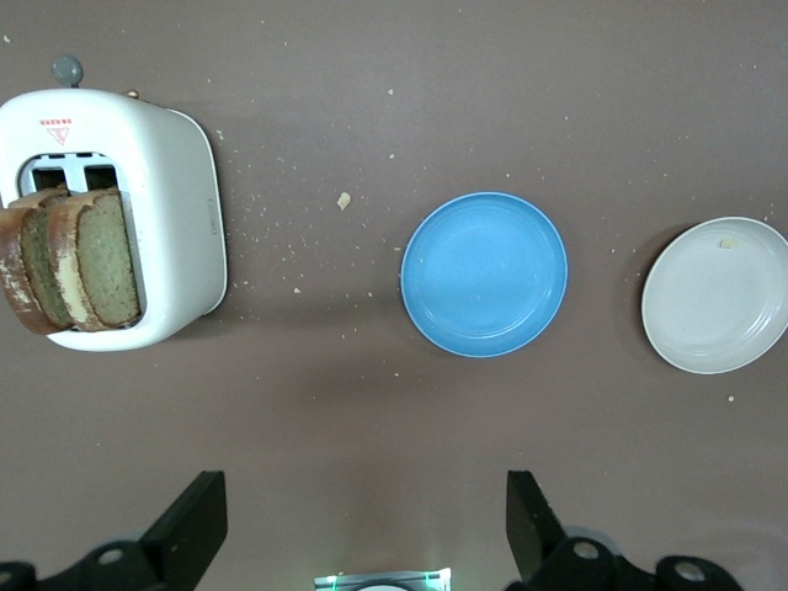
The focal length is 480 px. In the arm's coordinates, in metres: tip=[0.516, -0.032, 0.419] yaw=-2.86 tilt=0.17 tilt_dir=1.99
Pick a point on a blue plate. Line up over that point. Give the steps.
Blue plate: at (485, 257)
Going straight down, the gripper lands at: (380, 261)
Offset right in the picture ≈ 0.129 m
Offset up in the picture ≈ 0.002 m
Picture right, in the arm's axes = (cos(yaw), sin(yaw)) = (cos(-2.86), sin(-2.86)) = (-0.961, -0.278)
Picture up, in the arm's axes = (-sin(yaw), cos(yaw)) = (0.278, -0.961)
Move = offset right · picture right + offset up · picture up = 0.129 · (-0.961, -0.278) + 0.002 · (0.278, -0.961) = (-0.123, -0.038) m
Goal = tip + move = (0.516, -0.032) + (-0.123, -0.038) = (0.393, -0.070) m
Length of the move = √((-0.123)² + (-0.038)²) = 0.129 m
Lined up before the move (within 0.02 m)? 0.129 ≥ 0.02, so no
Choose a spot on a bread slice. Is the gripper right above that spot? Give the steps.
Bread slice: at (89, 240)
Going straight down, the gripper lands at: (380, 261)
Offset right in the picture ≈ -0.213 m
Offset up in the picture ≈ 0.060 m
Picture right, in the arm's axes = (cos(yaw), sin(yaw)) = (cos(-2.86), sin(-2.86)) = (-0.961, -0.278)
Picture up, in the arm's axes = (-sin(yaw), cos(yaw)) = (0.278, -0.961)
Move = offset right · picture right + offset up · picture up = -0.213 · (-0.961, -0.278) + 0.060 · (0.278, -0.961) = (0.221, 0.002) m
Goal = tip + move = (0.516, -0.032) + (0.221, 0.002) = (0.737, -0.030) m
Length of the move = √(0.221² + 0.002²) = 0.221 m
Lined up (within 0.02 m)? 0.221 ≥ 0.02, so no
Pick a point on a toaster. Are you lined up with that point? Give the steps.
Toaster: at (83, 138)
Going straight down, the gripper lands at: (380, 261)
Offset right in the picture ≈ -0.235 m
Offset up in the picture ≈ 0.137 m
Picture right, in the arm's axes = (cos(yaw), sin(yaw)) = (cos(-2.86), sin(-2.86)) = (-0.961, -0.278)
Picture up, in the arm's axes = (-sin(yaw), cos(yaw)) = (0.278, -0.961)
Move = offset right · picture right + offset up · picture up = -0.235 · (-0.961, -0.278) + 0.137 · (0.278, -0.961) = (0.264, -0.066) m
Goal = tip + move = (0.516, -0.032) + (0.264, -0.066) = (0.780, -0.098) m
Length of the move = √(0.264² + (-0.066)²) = 0.272 m
Lined up (within 0.02 m)? 0.272 ≥ 0.02, so no
